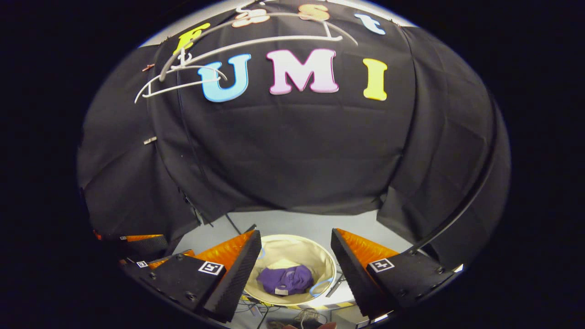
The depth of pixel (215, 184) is 94 centimeters.
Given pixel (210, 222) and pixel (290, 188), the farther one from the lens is pixel (210, 222).
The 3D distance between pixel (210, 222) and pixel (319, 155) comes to 121 centimeters.
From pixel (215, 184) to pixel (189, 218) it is 58 centimeters.
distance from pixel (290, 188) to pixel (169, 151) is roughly 90 centimeters
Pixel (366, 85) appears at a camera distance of 56 centimeters.
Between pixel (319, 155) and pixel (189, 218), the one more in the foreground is pixel (319, 155).
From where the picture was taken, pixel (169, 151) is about 70 centimeters away.
